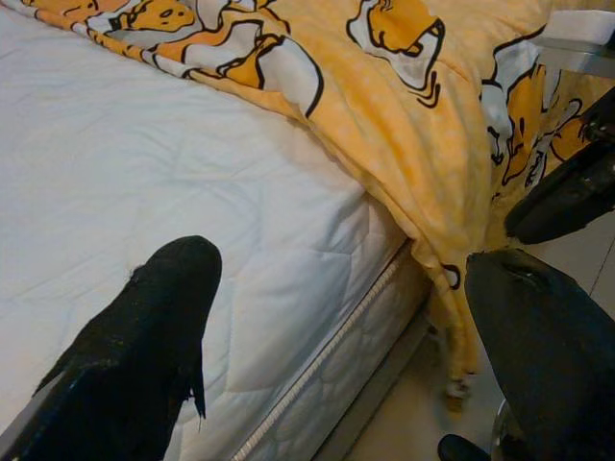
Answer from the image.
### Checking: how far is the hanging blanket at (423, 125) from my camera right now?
39.7 cm

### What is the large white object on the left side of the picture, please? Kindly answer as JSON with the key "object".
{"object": "mattress"}

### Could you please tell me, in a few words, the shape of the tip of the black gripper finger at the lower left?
Rounded and blunt

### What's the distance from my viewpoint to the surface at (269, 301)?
31.5 cm

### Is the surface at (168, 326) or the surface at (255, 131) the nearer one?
the surface at (168, 326)

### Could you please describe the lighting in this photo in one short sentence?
The lighting is rather dim, with darker shadows along the lower side of the bed.

